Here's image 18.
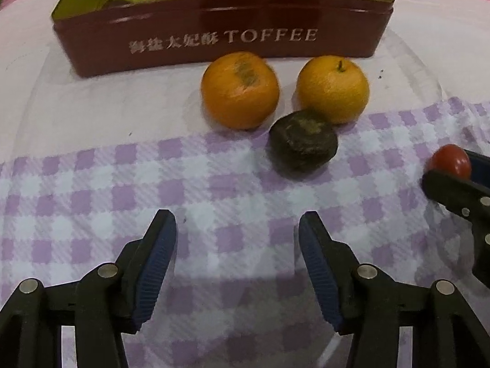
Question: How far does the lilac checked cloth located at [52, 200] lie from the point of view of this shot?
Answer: about 13.3 cm

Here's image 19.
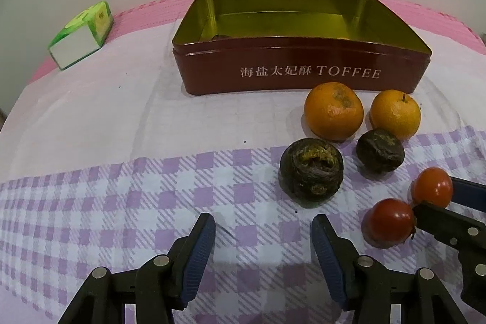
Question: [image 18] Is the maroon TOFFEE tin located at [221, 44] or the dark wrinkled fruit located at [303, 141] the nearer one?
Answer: the dark wrinkled fruit

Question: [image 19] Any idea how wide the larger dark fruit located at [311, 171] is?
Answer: about 3.8 cm

